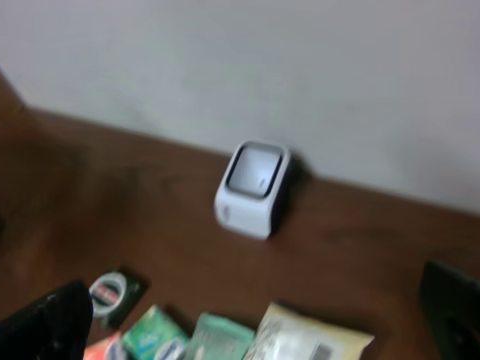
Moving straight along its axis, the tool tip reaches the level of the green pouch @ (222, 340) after 17.9 centimeters.
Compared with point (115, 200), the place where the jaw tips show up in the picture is lower.
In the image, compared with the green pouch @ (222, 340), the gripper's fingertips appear higher.
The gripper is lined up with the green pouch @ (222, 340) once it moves 2.6 centimeters to the left and 24.0 centimeters down.
